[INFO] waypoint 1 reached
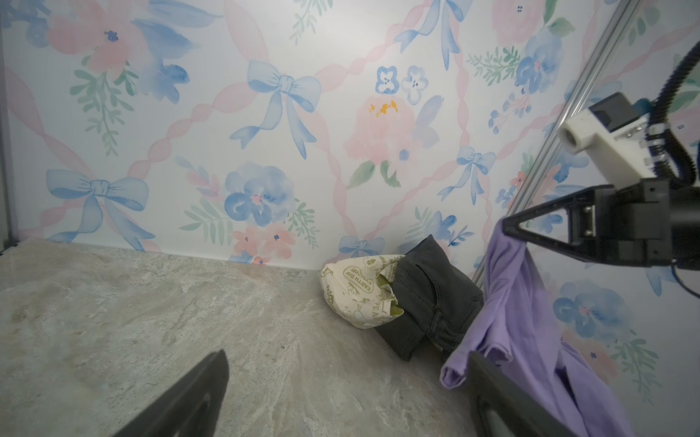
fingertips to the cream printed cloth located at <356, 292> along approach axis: 337mm.
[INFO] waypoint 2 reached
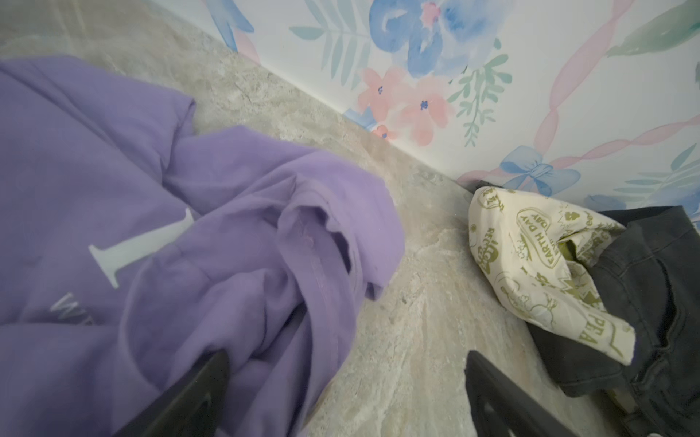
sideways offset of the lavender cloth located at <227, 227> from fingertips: 67mm to the left.
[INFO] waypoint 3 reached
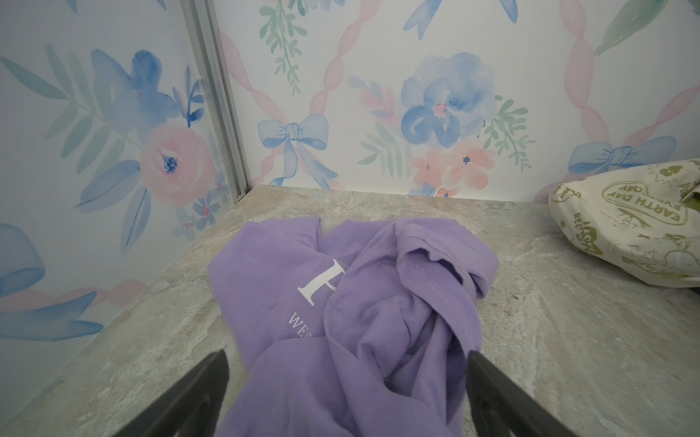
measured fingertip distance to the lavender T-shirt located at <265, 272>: 178mm.
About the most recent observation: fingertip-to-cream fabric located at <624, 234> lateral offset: 317mm to the right.
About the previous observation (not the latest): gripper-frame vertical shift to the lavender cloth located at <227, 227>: 22mm up.
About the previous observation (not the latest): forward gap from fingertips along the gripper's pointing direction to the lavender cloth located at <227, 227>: 66mm.
